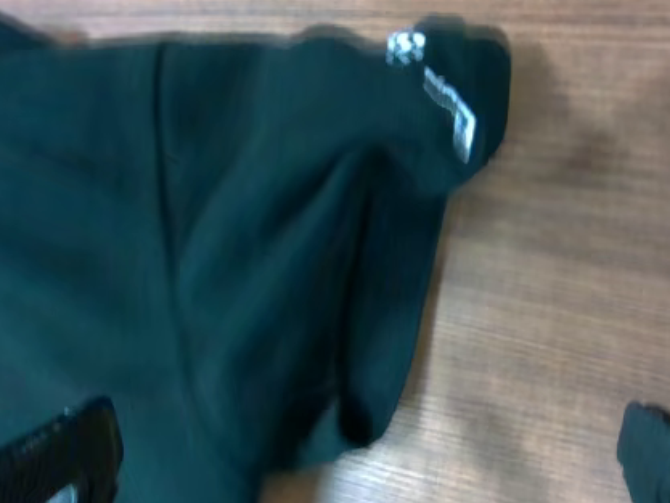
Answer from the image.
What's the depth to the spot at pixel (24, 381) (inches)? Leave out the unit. 8.1
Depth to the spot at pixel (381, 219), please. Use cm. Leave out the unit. 15.5
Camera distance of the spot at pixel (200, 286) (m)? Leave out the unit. 0.177
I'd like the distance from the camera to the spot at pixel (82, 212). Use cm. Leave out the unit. 19.8
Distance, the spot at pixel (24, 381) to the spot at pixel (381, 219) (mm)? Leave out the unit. 150
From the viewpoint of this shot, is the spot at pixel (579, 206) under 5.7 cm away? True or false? False.
